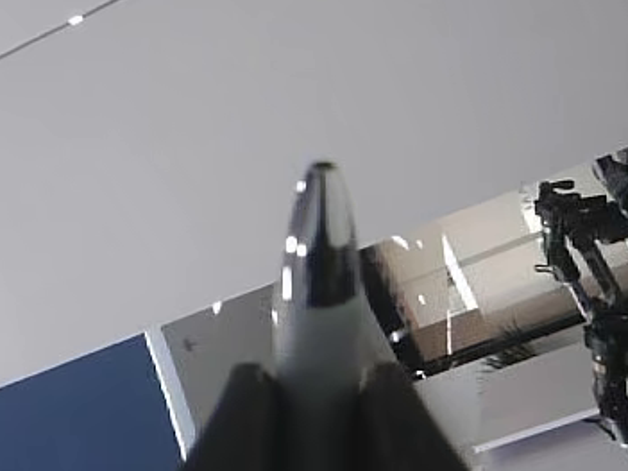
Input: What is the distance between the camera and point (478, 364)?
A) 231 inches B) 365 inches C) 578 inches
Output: A
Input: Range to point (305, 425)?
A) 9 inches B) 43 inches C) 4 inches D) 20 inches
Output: C
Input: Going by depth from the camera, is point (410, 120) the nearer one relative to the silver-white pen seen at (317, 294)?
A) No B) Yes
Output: A
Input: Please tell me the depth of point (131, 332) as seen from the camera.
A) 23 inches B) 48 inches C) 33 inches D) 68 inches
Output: B
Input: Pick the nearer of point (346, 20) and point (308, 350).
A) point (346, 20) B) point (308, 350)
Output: B
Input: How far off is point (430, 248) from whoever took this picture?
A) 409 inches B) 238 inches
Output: B
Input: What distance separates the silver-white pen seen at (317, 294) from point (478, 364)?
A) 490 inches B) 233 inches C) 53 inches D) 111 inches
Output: B
